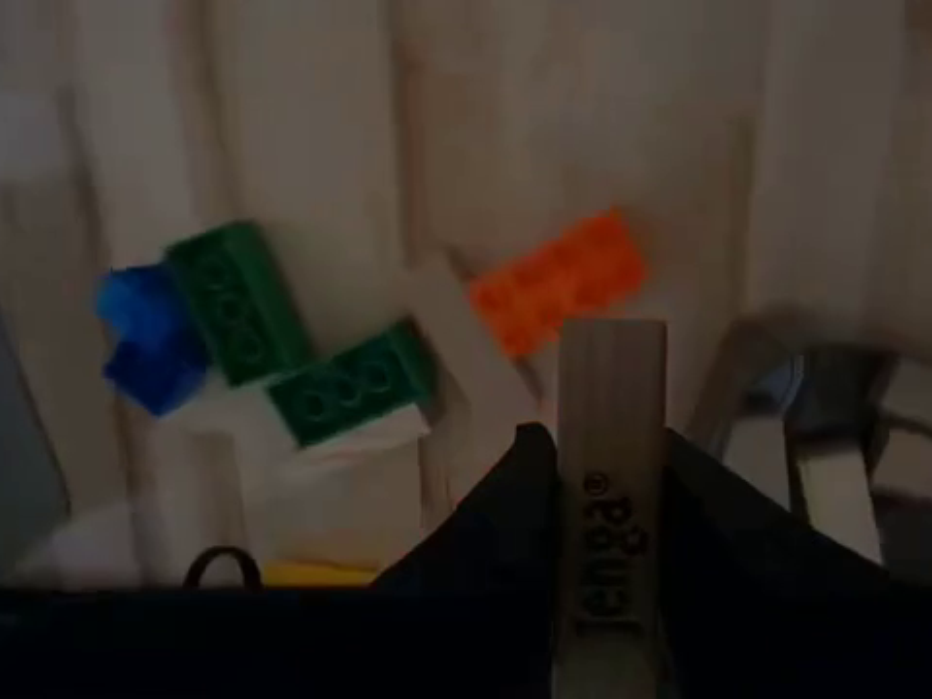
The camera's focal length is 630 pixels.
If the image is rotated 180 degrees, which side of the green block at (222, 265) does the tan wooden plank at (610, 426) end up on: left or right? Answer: Left.
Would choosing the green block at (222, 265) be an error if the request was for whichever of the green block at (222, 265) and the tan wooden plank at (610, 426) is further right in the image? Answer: Yes.
